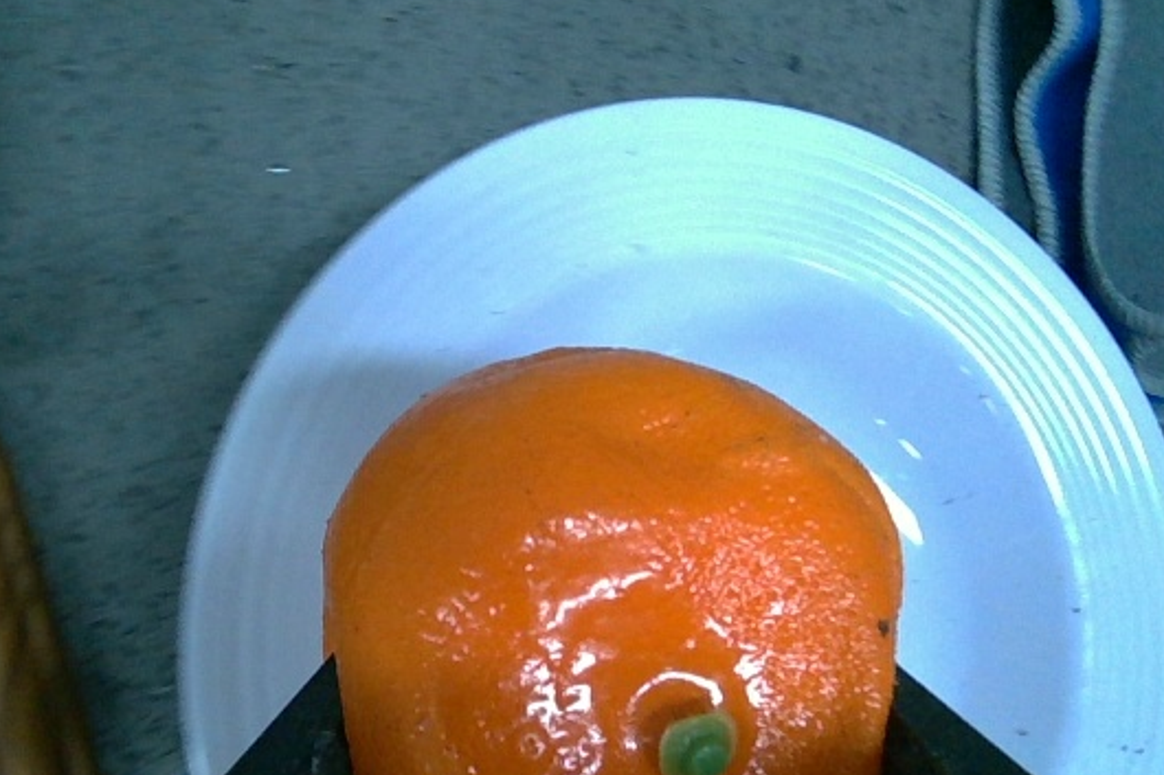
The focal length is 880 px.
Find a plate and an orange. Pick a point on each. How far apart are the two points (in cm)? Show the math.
Plate: at (767, 244), depth ~ 18.6 cm
Orange: at (605, 558), depth ~ 7.9 cm
Gap across the image ~ 7.5 cm
Depth gap = 18.6 - 7.9 = 10.7 cm
Distance = sqrt(gap across the image**2 + depth gap**2) = sqrt(7.5**2 + 10.7**2) = 13.1 cm
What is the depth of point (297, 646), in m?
0.15
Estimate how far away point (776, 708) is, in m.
0.08
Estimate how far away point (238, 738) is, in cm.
14.5
